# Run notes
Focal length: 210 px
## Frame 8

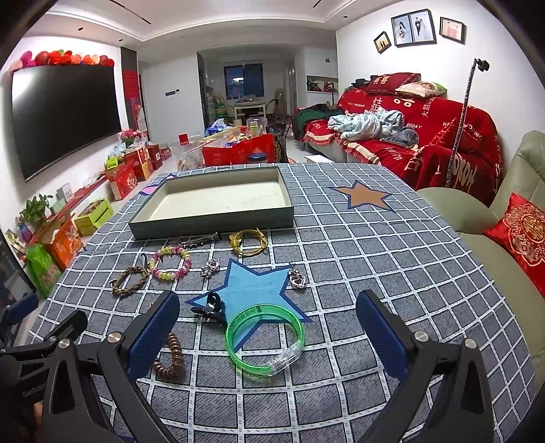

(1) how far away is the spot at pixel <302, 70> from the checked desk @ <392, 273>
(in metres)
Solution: Looks like 5.24 m.
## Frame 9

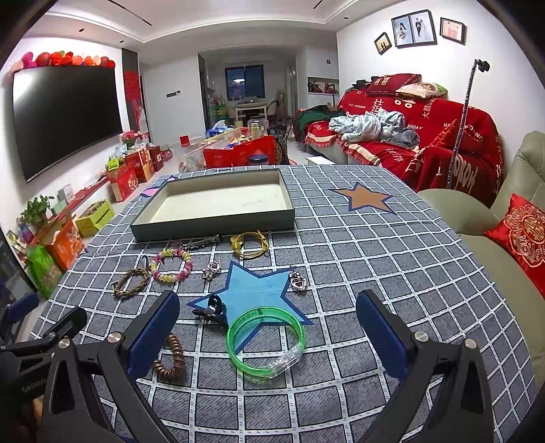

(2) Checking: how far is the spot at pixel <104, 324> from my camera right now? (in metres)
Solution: 0.19 m.
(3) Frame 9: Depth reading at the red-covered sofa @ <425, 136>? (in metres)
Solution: 1.17 m.
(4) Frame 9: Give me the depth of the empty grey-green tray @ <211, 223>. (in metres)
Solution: Depth: 0.32 m.
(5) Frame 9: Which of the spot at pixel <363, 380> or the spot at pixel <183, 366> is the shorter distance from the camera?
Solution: The spot at pixel <363, 380> is nearer the lens.
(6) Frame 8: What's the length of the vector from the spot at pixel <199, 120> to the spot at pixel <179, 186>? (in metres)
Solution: Around 4.68 m.
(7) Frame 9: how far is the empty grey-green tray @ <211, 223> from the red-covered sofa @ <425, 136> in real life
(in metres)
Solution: Roughly 1.76 m in a straight line.
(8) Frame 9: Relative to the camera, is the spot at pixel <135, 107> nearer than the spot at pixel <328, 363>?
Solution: no
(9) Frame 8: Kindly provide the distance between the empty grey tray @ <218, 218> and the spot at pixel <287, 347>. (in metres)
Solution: I get 0.22 m.
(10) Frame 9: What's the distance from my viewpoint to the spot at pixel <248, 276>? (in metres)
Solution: Somewhere near 0.26 m.
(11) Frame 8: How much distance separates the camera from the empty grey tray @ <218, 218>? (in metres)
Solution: Depth: 0.32 m.
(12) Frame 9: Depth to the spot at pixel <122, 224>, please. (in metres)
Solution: 0.40 m, roughly.
